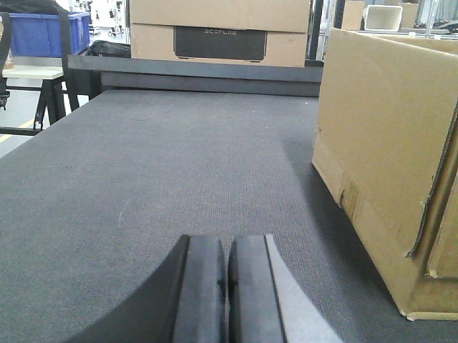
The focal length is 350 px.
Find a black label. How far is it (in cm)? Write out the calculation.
Position in the image: (221, 32)
Edge pixels: (174, 41), (264, 46)
Apparent size = √((264 - 174)² + (46 - 41)²) = 90 px
True size ≈ 23.6 cm
Depth = focal length · true size / apparent size = 350 · 23.6 / 90 = 91.8 cm
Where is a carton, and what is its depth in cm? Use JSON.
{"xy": [389, 150], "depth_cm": 29.5}
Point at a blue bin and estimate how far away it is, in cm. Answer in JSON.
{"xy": [53, 35], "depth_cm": 132.0}
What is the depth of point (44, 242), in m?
0.347
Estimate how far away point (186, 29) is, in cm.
90.5
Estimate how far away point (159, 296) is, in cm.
7.6
